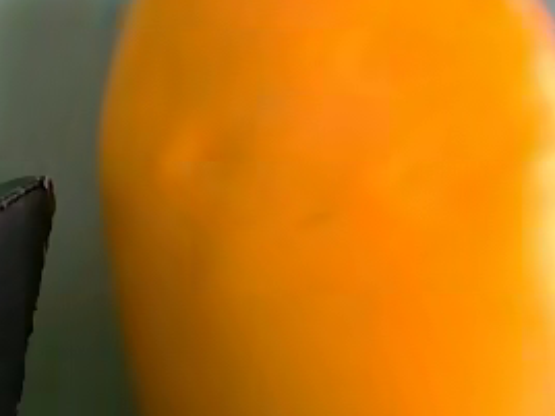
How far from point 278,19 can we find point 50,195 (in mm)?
34

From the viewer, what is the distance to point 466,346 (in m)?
0.070

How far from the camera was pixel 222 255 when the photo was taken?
7.6 centimetres

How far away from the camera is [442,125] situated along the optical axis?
3.07 inches

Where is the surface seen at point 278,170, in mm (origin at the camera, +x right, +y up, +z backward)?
(0, 4, -76)

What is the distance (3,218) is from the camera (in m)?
0.082

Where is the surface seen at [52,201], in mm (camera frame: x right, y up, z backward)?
(-26, 1, -94)

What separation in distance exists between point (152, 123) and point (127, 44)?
1.4 cm

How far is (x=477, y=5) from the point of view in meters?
0.086

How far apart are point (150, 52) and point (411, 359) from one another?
4.3 centimetres

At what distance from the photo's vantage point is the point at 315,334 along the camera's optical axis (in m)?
0.071

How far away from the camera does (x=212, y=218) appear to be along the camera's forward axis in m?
0.077

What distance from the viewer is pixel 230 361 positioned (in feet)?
0.244

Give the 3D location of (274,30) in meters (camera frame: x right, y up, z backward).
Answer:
(0.000, 0.018, -0.082)

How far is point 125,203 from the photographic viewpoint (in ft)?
0.283

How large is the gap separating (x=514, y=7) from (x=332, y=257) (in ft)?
0.123
